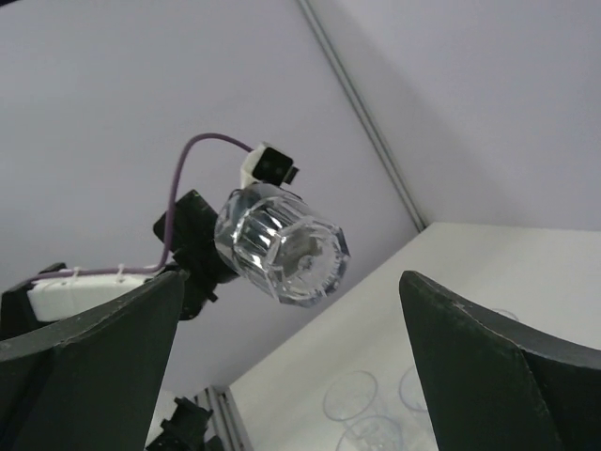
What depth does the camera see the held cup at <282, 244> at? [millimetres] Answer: Roughly 243 millimetres.
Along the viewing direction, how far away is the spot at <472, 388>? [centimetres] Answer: 8.6 centimetres or so.
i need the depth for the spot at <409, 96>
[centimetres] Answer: I'd estimate 84.7 centimetres.
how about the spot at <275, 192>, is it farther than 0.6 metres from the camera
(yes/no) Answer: no
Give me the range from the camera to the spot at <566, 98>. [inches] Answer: The depth is 22.6 inches.
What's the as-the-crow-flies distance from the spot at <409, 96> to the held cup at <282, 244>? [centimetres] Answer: They're about 73.2 centimetres apart.
